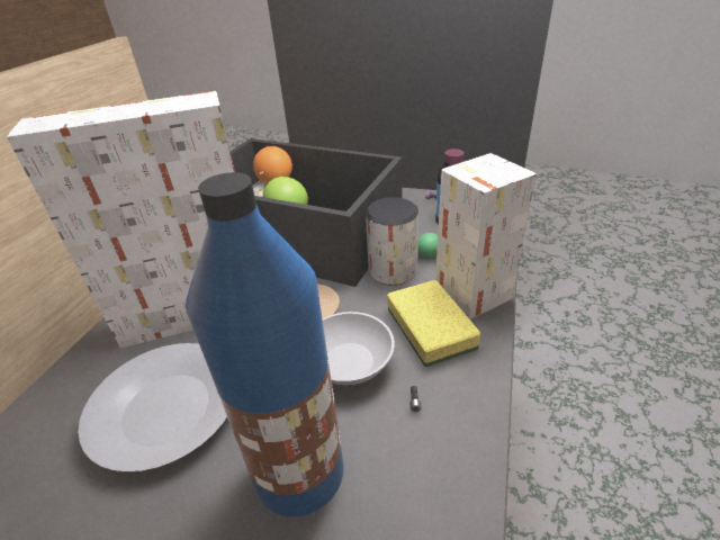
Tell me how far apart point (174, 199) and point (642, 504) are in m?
1.317

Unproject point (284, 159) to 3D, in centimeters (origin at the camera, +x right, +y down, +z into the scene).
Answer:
(-12.9, -18.8, 77.1)

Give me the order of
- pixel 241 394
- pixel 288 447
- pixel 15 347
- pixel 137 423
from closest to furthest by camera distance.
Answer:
pixel 241 394, pixel 288 447, pixel 137 423, pixel 15 347

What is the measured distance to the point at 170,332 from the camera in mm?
608

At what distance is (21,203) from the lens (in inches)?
29.42

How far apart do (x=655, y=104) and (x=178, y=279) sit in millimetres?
2621

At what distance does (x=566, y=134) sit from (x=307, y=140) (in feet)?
6.544

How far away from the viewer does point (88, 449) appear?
458 mm

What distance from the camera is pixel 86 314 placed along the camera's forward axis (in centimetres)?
89.8

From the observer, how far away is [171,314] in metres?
0.593

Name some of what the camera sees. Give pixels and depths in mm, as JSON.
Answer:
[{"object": "bowl", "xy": [357, 347], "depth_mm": 571}, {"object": "bottle", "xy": [266, 350], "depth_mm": 285}, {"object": "can", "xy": [392, 240], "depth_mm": 618}, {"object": "ball", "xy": [428, 245], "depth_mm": 692}]

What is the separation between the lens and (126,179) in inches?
18.91

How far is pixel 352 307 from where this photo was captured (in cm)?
63.6

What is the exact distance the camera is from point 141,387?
537 millimetres

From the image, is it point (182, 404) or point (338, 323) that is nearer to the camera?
point (182, 404)

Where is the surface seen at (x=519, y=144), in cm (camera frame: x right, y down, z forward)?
(35.4, -27.9, 101.1)

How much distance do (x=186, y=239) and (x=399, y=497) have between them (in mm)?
367

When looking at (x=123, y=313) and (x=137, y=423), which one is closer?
(x=137, y=423)
